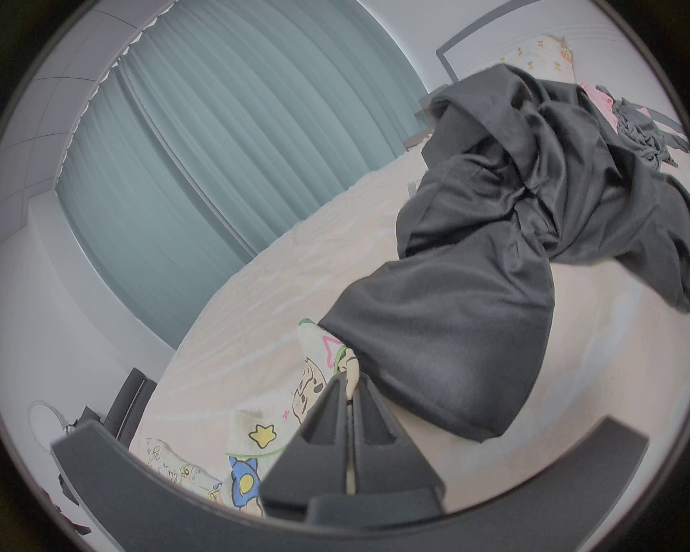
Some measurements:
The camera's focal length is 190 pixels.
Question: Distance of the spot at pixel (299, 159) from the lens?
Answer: about 40.4 inches

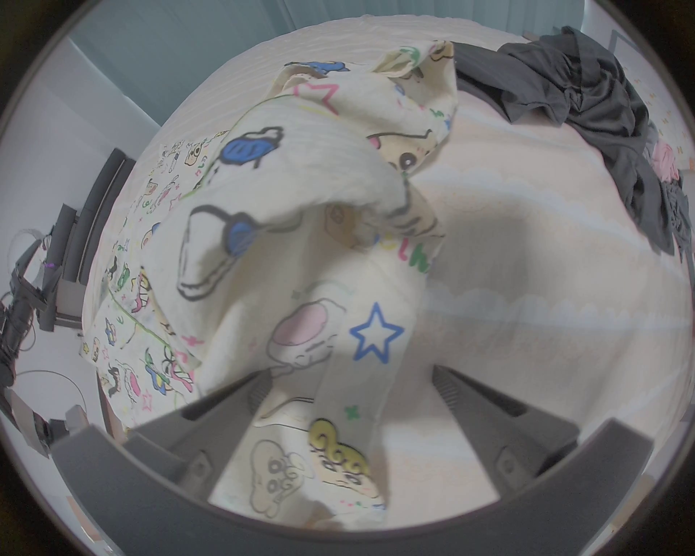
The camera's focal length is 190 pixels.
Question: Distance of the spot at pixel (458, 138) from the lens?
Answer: about 4.0 inches

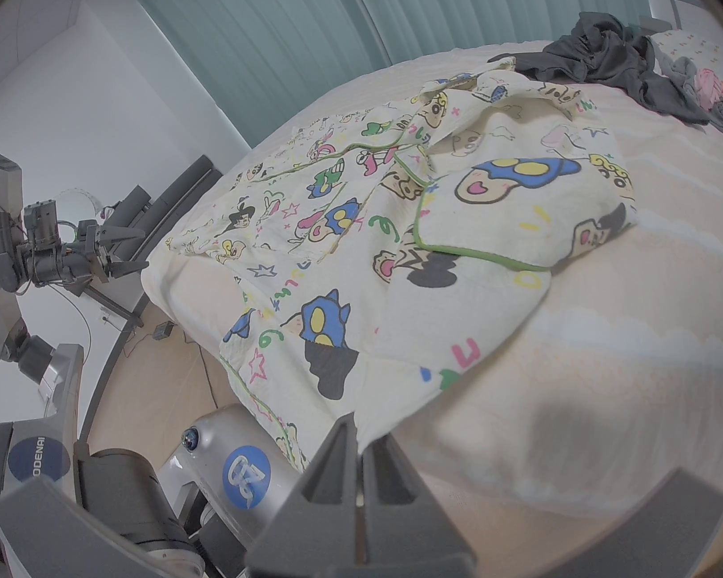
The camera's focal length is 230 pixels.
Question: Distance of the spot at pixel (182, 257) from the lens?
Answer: about 13.4 inches

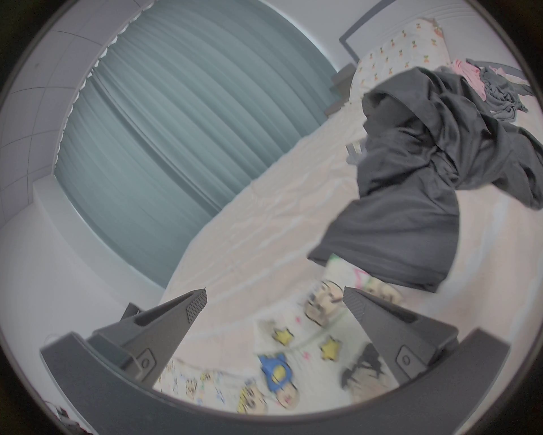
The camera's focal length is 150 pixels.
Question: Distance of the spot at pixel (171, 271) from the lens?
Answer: about 64.7 inches

